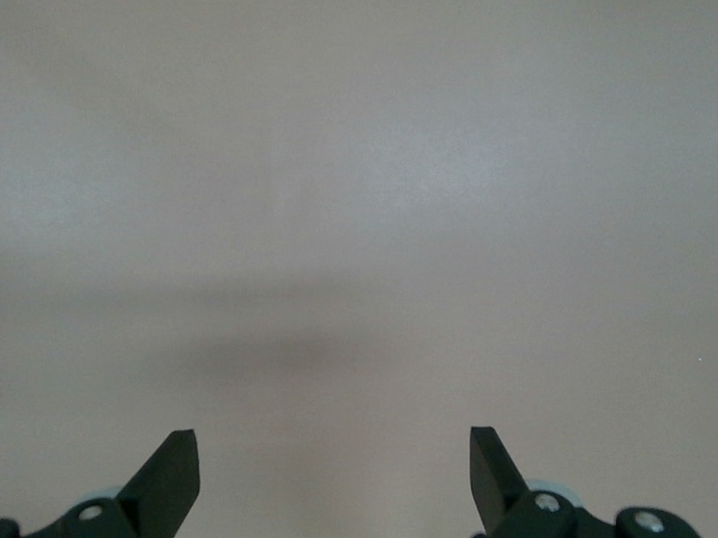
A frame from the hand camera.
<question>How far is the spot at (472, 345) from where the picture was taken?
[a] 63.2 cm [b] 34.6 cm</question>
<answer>[a] 63.2 cm</answer>
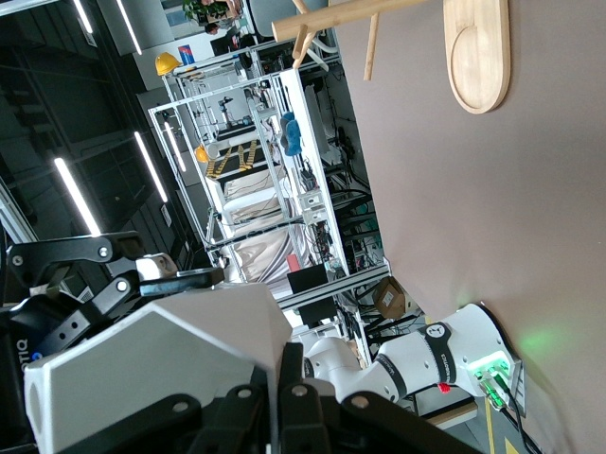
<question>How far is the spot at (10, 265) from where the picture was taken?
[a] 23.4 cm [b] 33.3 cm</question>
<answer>[a] 23.4 cm</answer>
